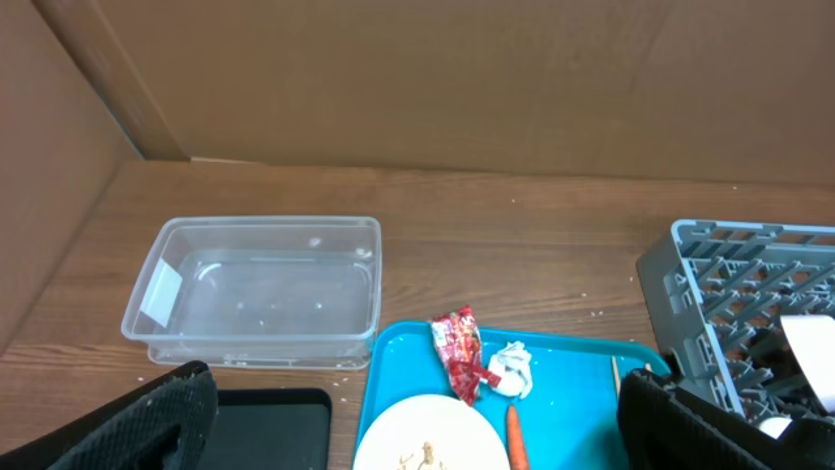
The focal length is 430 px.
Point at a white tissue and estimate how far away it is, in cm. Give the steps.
Position in the image: (509, 364)
Endpoints: (508, 344), (511, 396)
Size in pixels = √((511 - 508)² + (396 - 344)²) = 52 px
Actual size ≈ 6.8 cm
Depth = focal length × actual size / size in pixels = 430 × 6.8 / 52 = 56.2 cm
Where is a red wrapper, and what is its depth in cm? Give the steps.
Position in the image: (457, 337)
Endpoints: (447, 314), (478, 388)
Size in pixels = √((478 - 447)² + (388 - 314)²) = 80 px
Actual size ≈ 10.8 cm
Depth = focal length × actual size / size in pixels = 430 × 10.8 / 80 = 58.0 cm
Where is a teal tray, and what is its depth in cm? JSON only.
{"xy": [569, 406], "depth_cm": 56.0}
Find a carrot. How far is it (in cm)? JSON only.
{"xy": [517, 451], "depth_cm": 51.5}
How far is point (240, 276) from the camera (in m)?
0.669
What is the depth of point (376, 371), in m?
0.579
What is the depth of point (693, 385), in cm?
53.5
